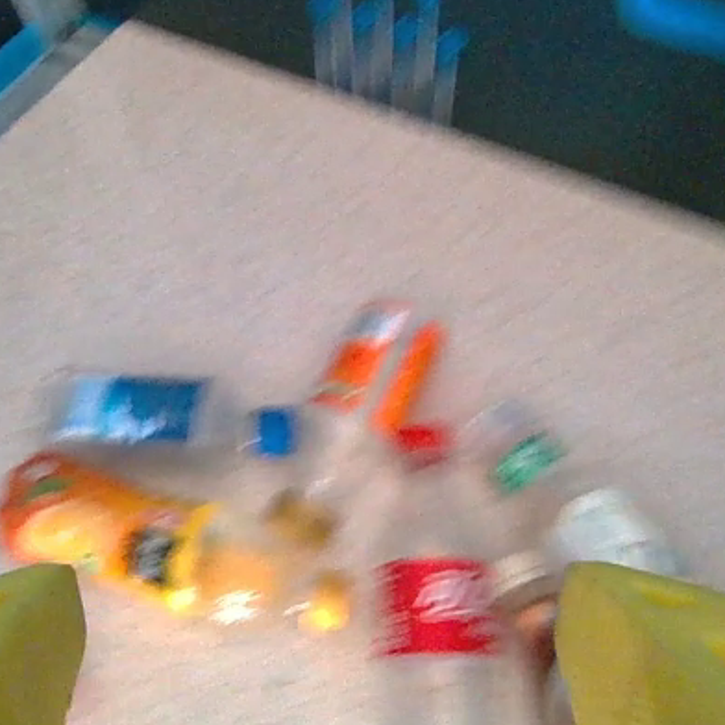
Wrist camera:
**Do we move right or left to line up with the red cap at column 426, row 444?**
right

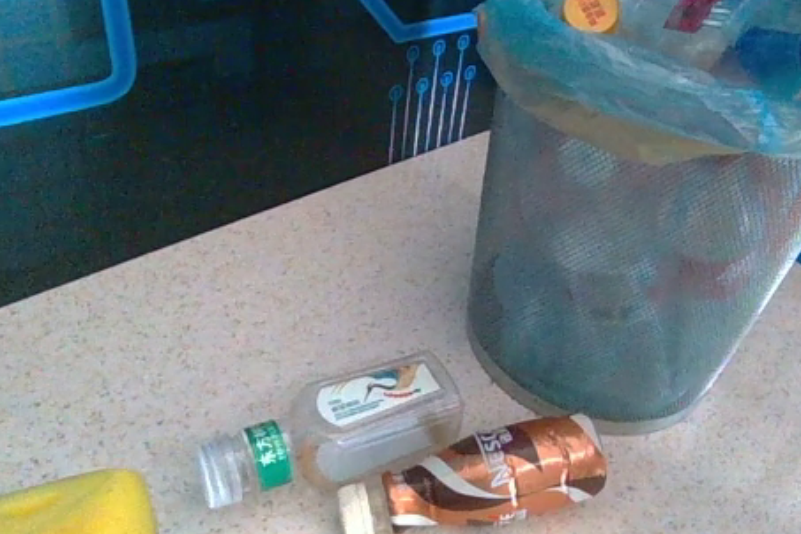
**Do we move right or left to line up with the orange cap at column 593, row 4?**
right

